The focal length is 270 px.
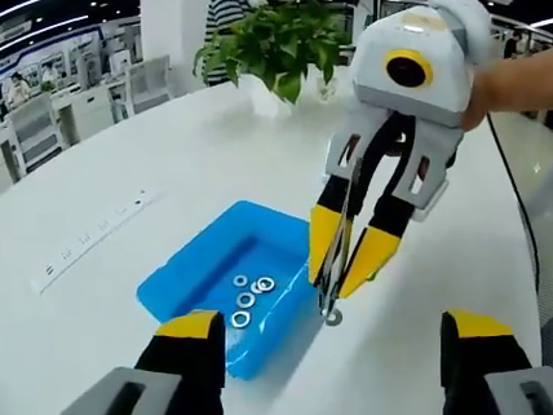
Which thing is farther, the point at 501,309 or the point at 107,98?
the point at 107,98

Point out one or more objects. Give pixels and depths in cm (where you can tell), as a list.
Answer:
- blue container (203, 256): 28.5 cm
- tweezers (335, 250): 15.8 cm
- loose washer (333, 318)
- white table (429, 269): 27.4 cm

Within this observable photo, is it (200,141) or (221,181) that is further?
(200,141)

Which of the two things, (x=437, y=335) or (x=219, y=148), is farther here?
(x=219, y=148)

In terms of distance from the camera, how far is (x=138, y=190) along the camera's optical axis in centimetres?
46.2

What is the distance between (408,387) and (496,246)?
240 millimetres

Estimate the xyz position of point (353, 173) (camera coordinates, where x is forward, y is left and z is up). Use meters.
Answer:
(0.166, -0.048, 0.021)

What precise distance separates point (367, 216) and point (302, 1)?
0.588 metres

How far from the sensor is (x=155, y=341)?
7.9cm

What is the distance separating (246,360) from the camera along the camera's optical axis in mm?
181

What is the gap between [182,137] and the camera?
66.3 cm

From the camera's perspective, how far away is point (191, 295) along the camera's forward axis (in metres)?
0.271

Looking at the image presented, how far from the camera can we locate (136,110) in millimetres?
2147

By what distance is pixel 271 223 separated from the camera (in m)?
0.310

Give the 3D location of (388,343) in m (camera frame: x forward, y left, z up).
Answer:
(0.212, -0.096, -0.126)

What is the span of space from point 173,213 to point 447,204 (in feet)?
1.394

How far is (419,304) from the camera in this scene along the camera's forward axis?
9.43 inches

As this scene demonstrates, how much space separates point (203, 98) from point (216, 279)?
901 mm
